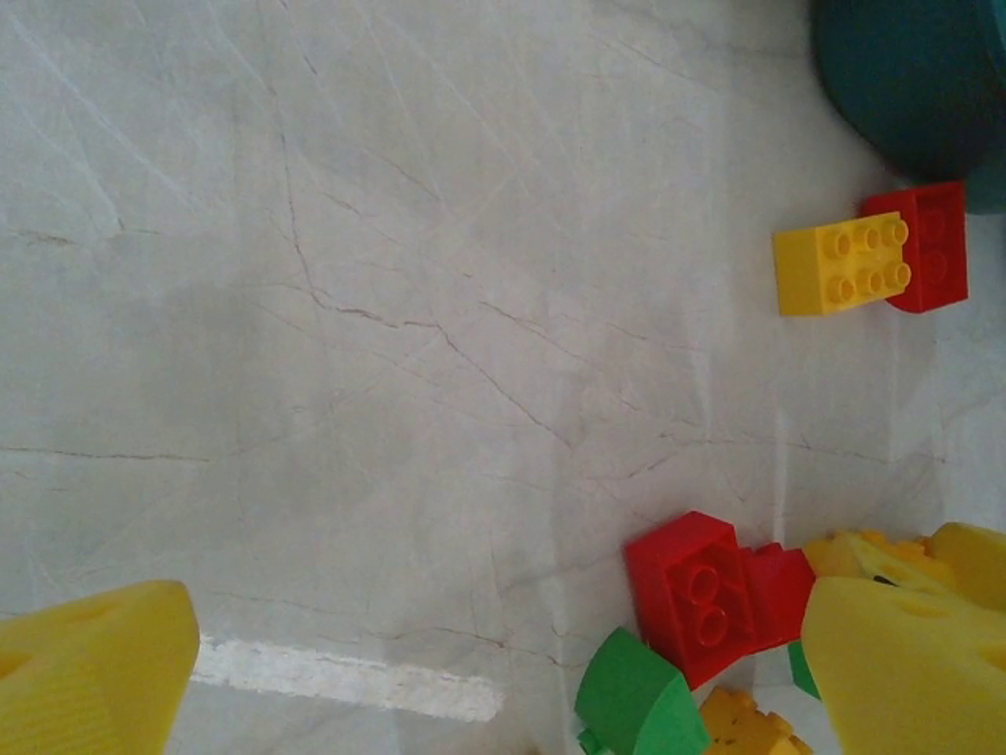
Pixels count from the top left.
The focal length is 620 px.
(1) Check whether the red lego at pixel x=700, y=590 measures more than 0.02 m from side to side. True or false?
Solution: true
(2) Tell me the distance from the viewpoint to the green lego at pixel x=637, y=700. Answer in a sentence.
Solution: The green lego at pixel x=637, y=700 appears at a camera distance of 0.189 m.
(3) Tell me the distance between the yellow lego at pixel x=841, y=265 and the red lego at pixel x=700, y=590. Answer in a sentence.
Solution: A straight line from the yellow lego at pixel x=841, y=265 to the red lego at pixel x=700, y=590 would be 0.127 m long.
